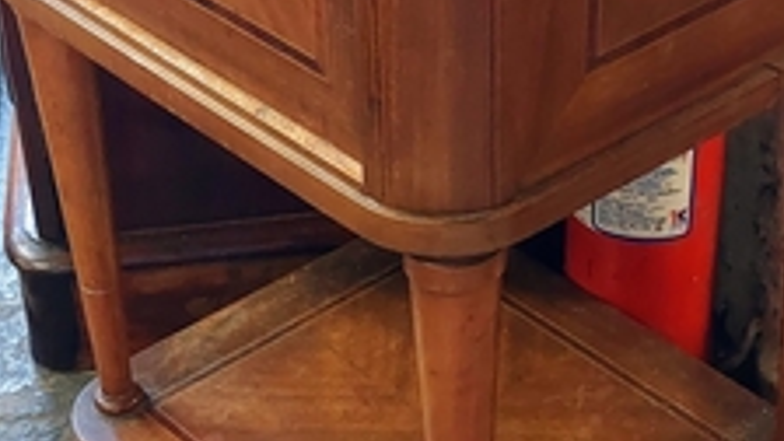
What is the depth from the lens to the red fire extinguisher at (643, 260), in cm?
149.5
